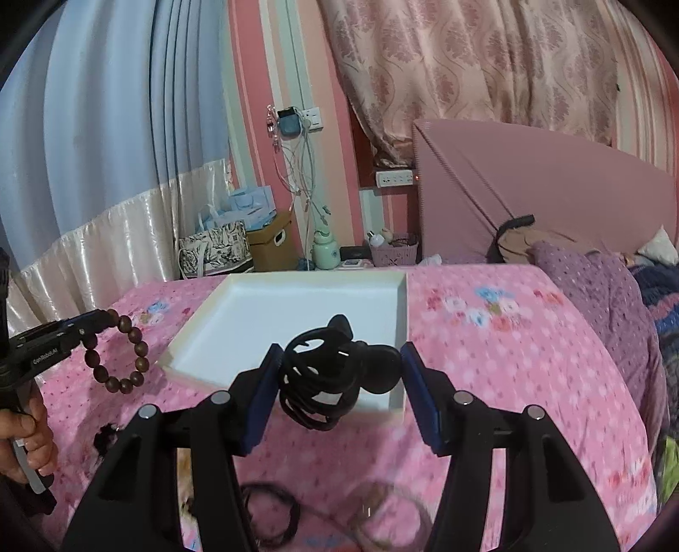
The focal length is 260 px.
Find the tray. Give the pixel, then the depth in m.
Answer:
(186, 335), 0.351 m

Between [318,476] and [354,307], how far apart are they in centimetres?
24.9

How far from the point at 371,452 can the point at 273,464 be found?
9.5 cm

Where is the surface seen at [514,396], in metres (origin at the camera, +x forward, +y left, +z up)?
(0.211, -0.184, -0.124)

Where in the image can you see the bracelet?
(123, 352)

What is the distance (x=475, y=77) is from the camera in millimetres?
656

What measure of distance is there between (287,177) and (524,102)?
3.505ft

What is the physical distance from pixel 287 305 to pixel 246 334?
0.083 m

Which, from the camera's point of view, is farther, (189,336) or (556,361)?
(189,336)

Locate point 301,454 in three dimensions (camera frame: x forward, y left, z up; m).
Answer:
(0.210, 0.038, -0.170)

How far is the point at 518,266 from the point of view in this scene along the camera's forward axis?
0.417 m

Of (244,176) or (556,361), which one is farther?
(244,176)

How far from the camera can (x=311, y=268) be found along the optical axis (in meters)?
1.168

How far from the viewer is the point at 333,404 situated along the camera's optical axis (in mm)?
99

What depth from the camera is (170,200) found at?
666mm

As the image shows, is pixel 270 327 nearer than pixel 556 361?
No

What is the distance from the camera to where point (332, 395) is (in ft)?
0.322

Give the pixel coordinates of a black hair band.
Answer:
(271, 513)

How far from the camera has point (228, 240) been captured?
764mm

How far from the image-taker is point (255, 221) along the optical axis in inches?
36.73
